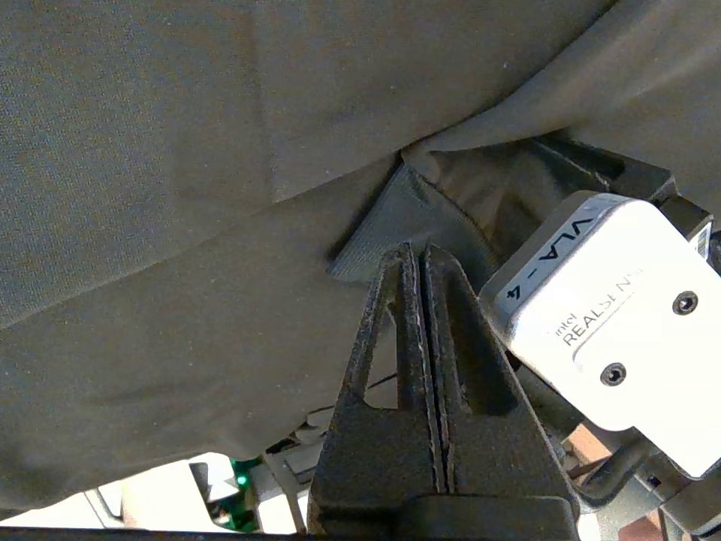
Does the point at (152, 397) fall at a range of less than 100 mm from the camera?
Nope

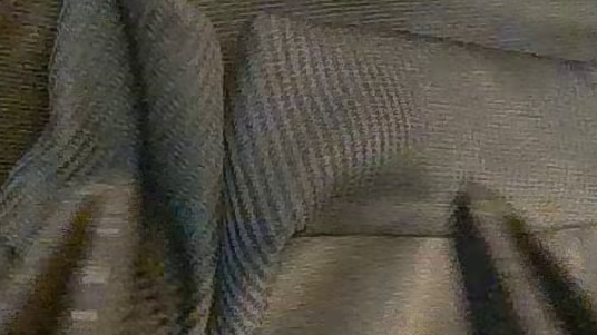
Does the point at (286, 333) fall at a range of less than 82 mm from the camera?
Nope

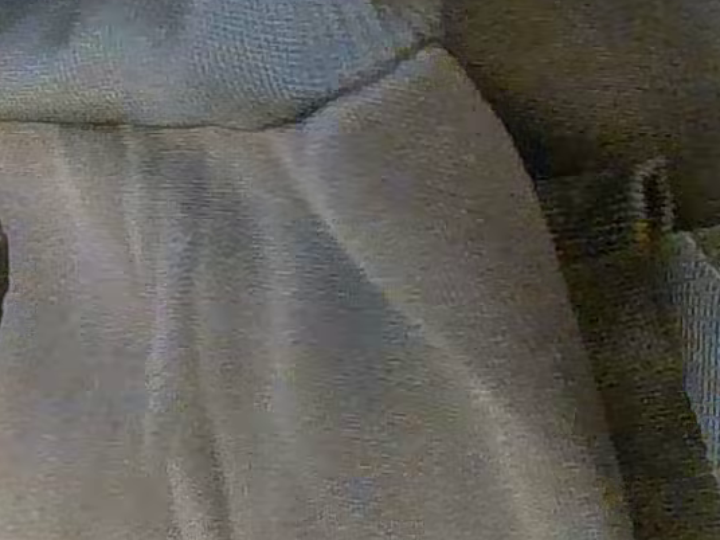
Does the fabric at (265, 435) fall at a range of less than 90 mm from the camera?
Nope

